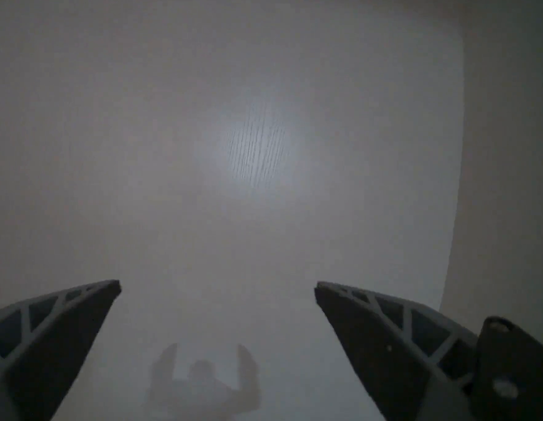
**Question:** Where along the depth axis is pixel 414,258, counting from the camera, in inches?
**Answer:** 17.1 inches

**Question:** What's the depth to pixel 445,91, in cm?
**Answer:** 45.6 centimeters

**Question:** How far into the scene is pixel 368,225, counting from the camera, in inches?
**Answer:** 16.9 inches

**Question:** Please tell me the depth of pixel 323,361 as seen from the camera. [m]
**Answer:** 0.415 meters

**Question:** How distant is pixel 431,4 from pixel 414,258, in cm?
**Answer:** 41.8 centimeters

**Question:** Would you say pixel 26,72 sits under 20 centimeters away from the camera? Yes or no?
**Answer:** No

